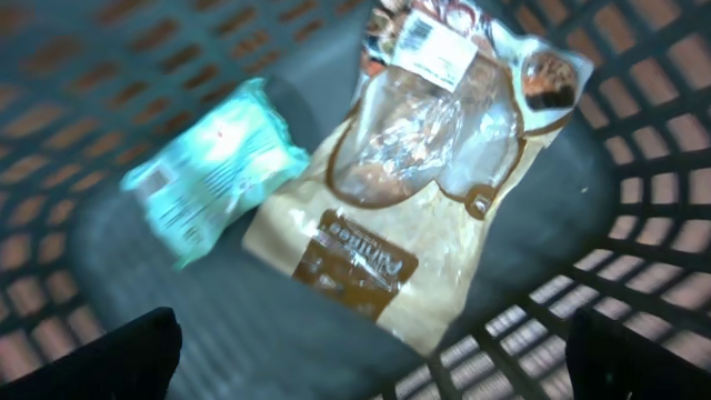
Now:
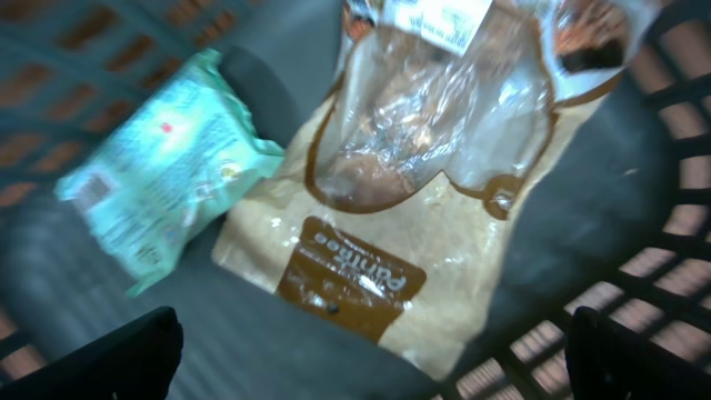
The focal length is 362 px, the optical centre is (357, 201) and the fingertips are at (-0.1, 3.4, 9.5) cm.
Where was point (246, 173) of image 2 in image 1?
[279, 172]
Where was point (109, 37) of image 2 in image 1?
[190, 65]
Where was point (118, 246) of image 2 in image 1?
[170, 227]
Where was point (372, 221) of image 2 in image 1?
[377, 215]
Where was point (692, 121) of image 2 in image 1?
[626, 150]
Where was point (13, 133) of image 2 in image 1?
[103, 133]
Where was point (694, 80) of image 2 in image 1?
[623, 120]
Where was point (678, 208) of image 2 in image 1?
[619, 218]
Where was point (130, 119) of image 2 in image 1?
[193, 126]
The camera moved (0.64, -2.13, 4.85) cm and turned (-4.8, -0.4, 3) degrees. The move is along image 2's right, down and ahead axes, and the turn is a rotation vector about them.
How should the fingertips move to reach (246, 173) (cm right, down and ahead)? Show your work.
Same point in image 1: (279, 172)
Lens distortion: small
Without the rotation = (279, 172) rotated by (4.8, 0.4, -3) degrees = (279, 145)
Parallax in x = 279 - 246 = 33 px
Pixels from centre = 279 - 357 = -78 px
Depth = (focal length · move right - pixels from centre · move ahead) / parallax = (362 · 0.64 - (-78) · 4.85) / 33 = (231.68 - (-378.3)) / 33 = 609.98 / 33 = 18.5 cm
Right of the camera = (x - centre x) · depth / focal length = (246 - 357) · 18.5 / 362 = -5.7 cm
Down from the camera = (y - centre y) · depth / focal length = (173 - 201) · 18.5 / 362 = -1.4 cm
From the fingertips = (right, down, depth) - fingertips = (-5.7, -1.4, 18.5) - (-0.1, 3.4, 9.5) = (-5.6, -4.8, 9.0) cm
Would the fingertips close on that exact spot? no
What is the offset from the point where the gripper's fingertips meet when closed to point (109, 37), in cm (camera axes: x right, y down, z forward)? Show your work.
Same point in image 1: (190, 65)
Lens distortion: small
Without the rotation = (190, 65) rotated by (4.8, 0.4, -3) degrees = (179, 39)
Parallax in x = 179 - 109 = 70 px
Pixels from centre = 179 - 357 = -178 px
Depth = (focal length · move right - pixels from centre · move ahead) / parallax = (362 · 0.64 - (-178) · 4.85) / 70 = (231.68 - (-863.3)) / 70 = 1094.98 / 70 = 15.6 cm
Right of the camera ≈ -10.8 cm
Down from the camera ≈ -7.2 cm
From the fingertips = (right, down, depth) - fingertips = (-10.8, -7.2, 15.6) - (-0.1, 3.4, 9.5) = (-10.7, -10.6, 6.1) cm
Would the fingertips close on that exact spot? no
